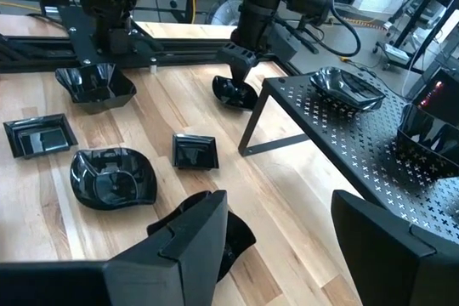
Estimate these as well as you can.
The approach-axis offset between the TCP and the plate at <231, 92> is 41.5 cm.
